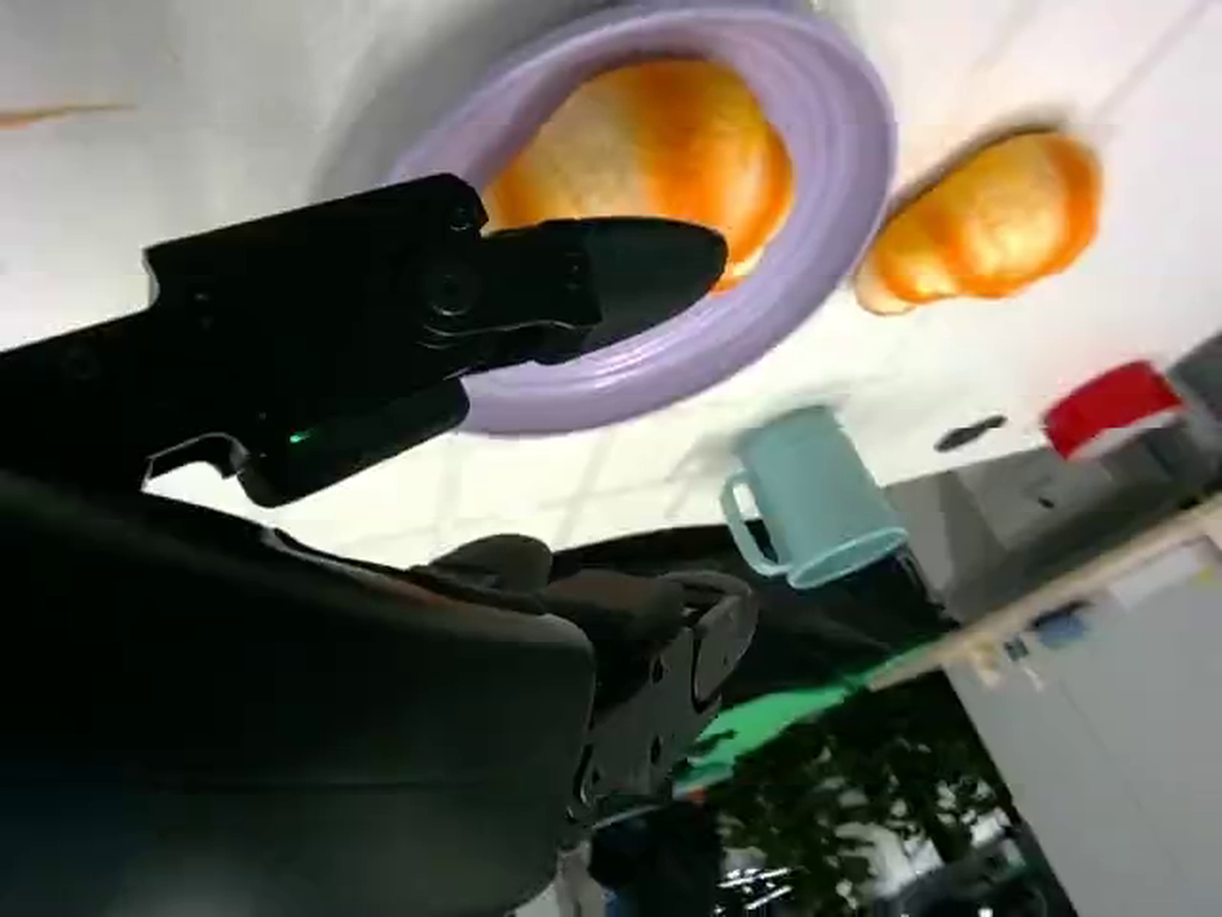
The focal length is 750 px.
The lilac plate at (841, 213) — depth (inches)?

~11.1 in.

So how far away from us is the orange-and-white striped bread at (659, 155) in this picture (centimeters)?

~19.8 cm.

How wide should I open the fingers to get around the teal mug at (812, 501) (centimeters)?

~9.1 cm.

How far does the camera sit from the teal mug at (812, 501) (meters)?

~0.442 m.

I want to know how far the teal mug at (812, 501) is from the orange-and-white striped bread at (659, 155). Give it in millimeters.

~286 mm.

